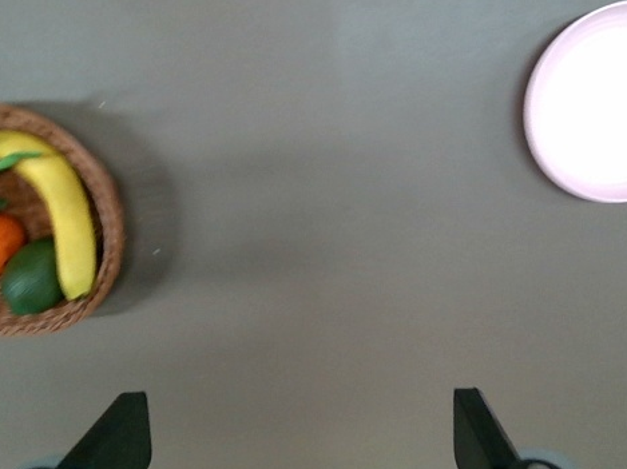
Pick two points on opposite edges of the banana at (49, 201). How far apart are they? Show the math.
Actual span ≈ 16.5 cm
Opposite edges: (5, 130), (95, 274)
Span in pixels = √((95 - 5)² + (274 - 130)²) = 170 px
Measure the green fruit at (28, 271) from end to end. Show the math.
Actual span ≈ 7.0 cm
Opposite edges: (24, 246), (35, 313)
Span in pixels = √((35 - 24)² + (313 - 246)²) = 68 px
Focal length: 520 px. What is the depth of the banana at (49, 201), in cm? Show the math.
Distance from the camera = focal length × actual span / span in pixels = 520 × 16.5 / 170 = 50.5 cm
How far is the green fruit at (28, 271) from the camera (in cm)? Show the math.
Distance from the camera = focal length × actual span / span in pixels = 520 × 7.0 / 68 = 53.5 cm
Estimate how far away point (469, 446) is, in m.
0.130
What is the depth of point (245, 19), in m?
0.524
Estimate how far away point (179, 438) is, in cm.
64.6
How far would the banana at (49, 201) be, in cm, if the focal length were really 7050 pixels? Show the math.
Distance from the camera = focal length × actual span / span in pixels = 7050 × 16.5 / 170 = 684.3 cm
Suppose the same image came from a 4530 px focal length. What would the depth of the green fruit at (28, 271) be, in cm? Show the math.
Distance from the camera = focal length × actual span / span in pixels = 4530 × 7.0 / 68 = 466.3 cm
